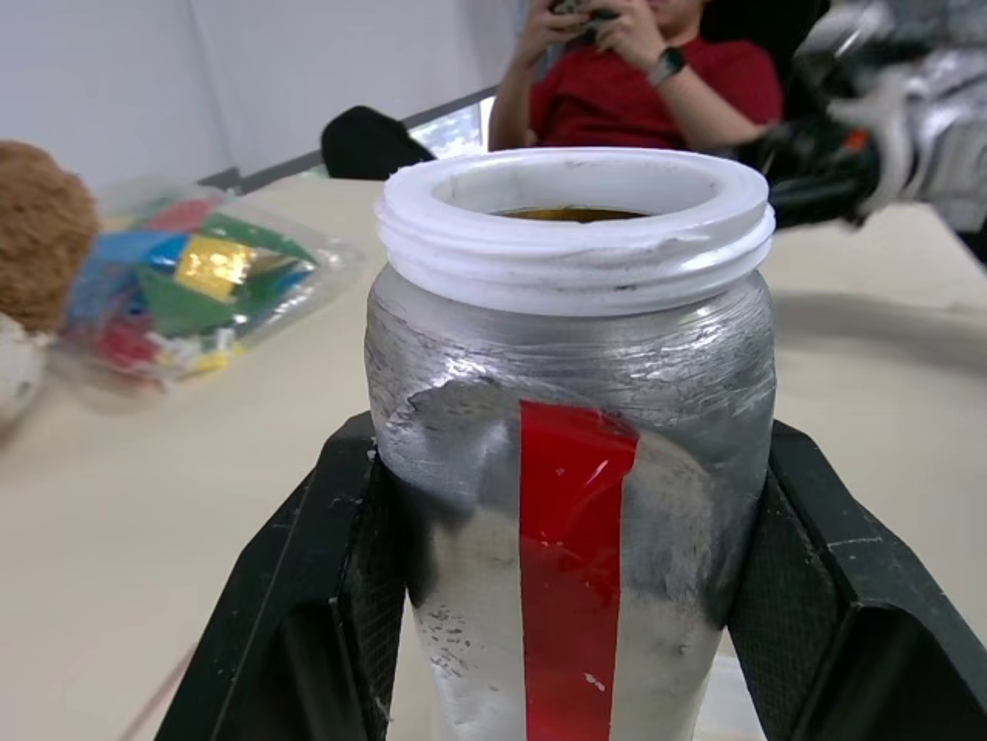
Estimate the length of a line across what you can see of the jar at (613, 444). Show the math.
Physical size ~ 4.4 cm
Endpoints: (378, 444), (768, 444)
Apparent size = 768 - 378 = 390 px
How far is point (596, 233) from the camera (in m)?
0.05
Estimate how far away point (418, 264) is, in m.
0.06
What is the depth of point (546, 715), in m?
0.08
